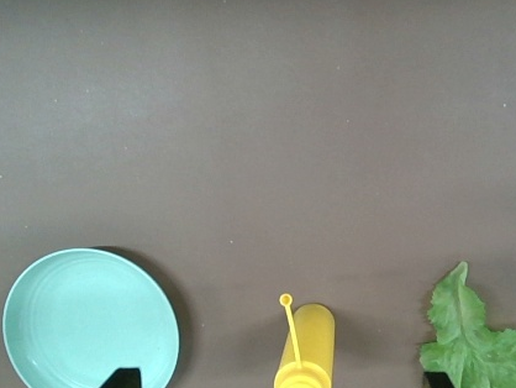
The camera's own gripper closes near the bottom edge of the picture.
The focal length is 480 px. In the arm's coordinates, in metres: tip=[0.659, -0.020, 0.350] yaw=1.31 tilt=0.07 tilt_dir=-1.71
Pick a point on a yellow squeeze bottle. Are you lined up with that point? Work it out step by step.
Yellow squeeze bottle: pixel (303, 382)
Spot straight below the gripper: (326, 223)
Gap right in the picture ≈ -0.014 m
Gap up in the picture ≈ -0.105 m
Picture right, in the arm's axes = (cos(yaw), sin(yaw)) = (cos(1.31), sin(1.31)) = (0.258, 0.966)
Picture up, in the arm's axes = (-sin(yaw), cos(yaw)) = (-0.966, 0.258)
Move = gap right × picture right + gap up × picture up = -0.014 × (0.258, 0.966) + (-0.105) × (-0.966, 0.258) = (0.098, -0.041) m
Target = tip + move = (0.659, -0.020) + (0.098, -0.041) = (0.757, -0.061) m
Length of the move = √(0.098² + (-0.041)²) = 0.106 m
Lined up (within 0.02 m)? 0.106 ≥ 0.02, so no
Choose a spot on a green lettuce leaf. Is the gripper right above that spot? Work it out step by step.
Green lettuce leaf: pixel (489, 363)
Spot straight below the gripper: (326, 223)
Gap right in the picture ≈ 0.174 m
Gap up in the picture ≈ -0.153 m
Picture right, in the arm's axes = (cos(yaw), sin(yaw)) = (cos(1.31), sin(1.31)) = (0.258, 0.966)
Picture up, in the arm's axes = (-sin(yaw), cos(yaw)) = (-0.966, 0.258)
Move = gap right × picture right + gap up × picture up = 0.174 × (0.258, 0.966) + (-0.153) × (-0.966, 0.258) = (0.193, 0.129) m
Target = tip + move = (0.659, -0.020) + (0.193, 0.129) = (0.852, 0.109) m
Length of the move = √(0.193² + 0.129²) = 0.232 m
Lined up (within 0.02 m)? 0.232 ≥ 0.02, so no
